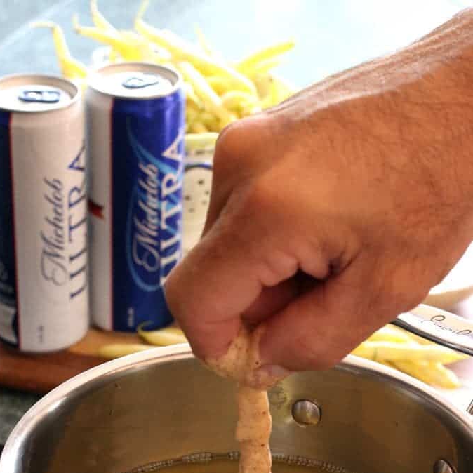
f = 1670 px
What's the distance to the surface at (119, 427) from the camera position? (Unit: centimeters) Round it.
The camera is 81 centimeters from the surface at (119, 427).
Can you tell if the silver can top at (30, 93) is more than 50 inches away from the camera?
no
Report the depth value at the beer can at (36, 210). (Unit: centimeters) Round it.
94 centimeters.
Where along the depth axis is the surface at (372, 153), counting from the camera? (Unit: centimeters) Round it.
Estimated at 63 centimeters.
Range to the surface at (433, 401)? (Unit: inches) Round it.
The depth is 30 inches.
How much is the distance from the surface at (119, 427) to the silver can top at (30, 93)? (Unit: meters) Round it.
Around 0.23 meters, point to point.
